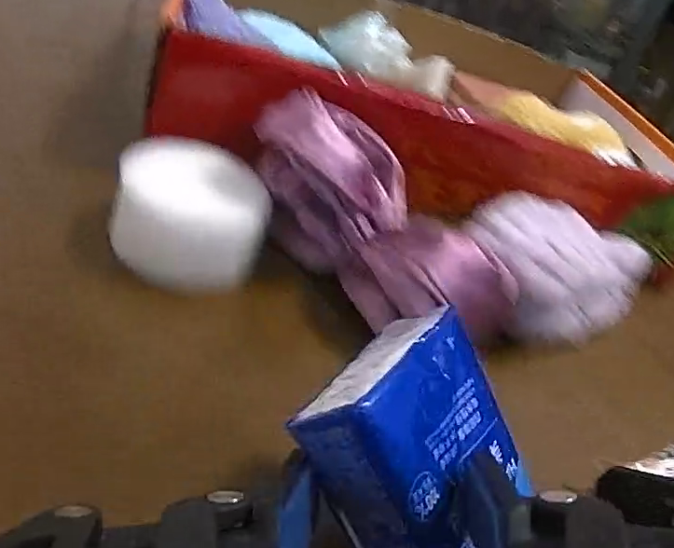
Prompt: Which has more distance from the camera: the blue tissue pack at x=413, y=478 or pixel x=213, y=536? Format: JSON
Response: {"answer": "blue tissue pack at x=413, y=478"}

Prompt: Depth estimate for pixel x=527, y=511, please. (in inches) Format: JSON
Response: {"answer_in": 4.0}

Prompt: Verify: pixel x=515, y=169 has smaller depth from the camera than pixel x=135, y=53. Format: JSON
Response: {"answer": true}

